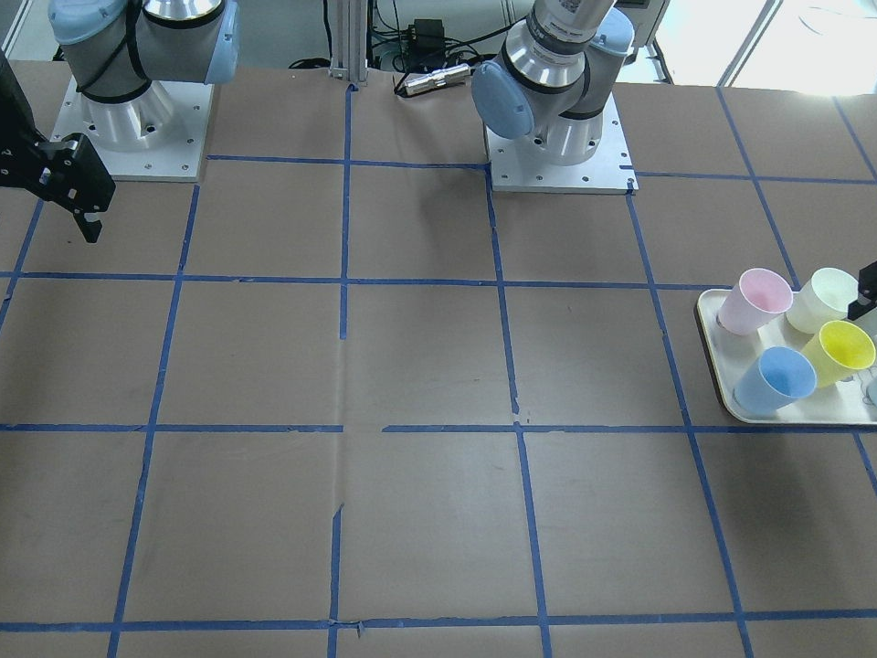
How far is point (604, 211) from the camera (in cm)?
106.5
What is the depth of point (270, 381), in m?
0.880
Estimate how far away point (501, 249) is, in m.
1.016
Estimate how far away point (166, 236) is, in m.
0.996
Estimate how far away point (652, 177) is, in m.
1.103
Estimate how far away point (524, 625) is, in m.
0.743
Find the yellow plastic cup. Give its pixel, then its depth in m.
(843, 349), 0.894 m
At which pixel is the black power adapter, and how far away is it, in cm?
(428, 31), 228.4 cm
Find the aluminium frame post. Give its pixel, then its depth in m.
(349, 62), 1.160 m
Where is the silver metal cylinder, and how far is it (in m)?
(449, 75), 1.183 m
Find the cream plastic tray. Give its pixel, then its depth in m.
(732, 355), 0.936 m
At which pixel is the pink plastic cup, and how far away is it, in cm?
(761, 294), 93.7 cm
